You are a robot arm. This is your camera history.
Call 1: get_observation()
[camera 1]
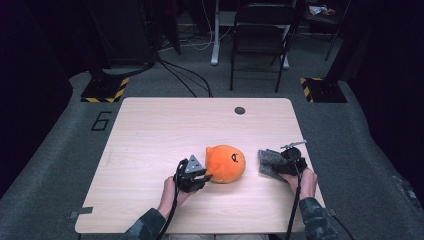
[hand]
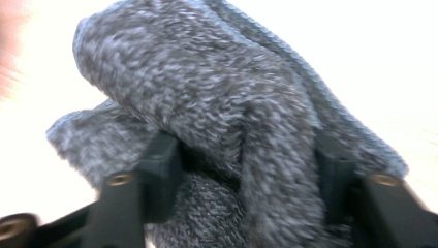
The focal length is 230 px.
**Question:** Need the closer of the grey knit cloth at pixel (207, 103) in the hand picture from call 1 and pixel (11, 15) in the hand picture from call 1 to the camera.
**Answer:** The grey knit cloth at pixel (207, 103) in the hand picture from call 1.

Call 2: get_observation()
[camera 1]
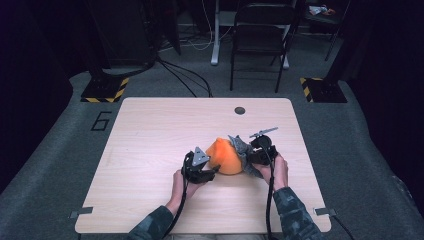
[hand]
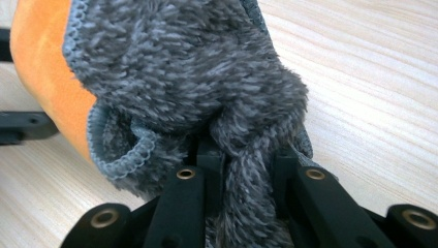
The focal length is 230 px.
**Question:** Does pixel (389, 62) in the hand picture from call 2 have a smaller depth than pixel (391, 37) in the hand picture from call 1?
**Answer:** Nope.

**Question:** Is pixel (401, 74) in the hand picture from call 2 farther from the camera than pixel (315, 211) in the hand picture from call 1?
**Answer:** Yep.

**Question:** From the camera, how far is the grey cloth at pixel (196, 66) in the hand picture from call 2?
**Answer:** Around 0.074 m.

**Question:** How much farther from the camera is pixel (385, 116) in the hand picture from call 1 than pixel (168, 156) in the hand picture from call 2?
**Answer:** 0.032 m.

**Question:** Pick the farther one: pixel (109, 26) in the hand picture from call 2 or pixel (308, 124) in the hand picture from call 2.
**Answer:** Pixel (308, 124) in the hand picture from call 2.

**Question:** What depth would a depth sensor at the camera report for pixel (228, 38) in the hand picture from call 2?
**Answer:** Around 0.080 m.

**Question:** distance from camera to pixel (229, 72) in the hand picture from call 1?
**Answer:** Around 0.088 m.

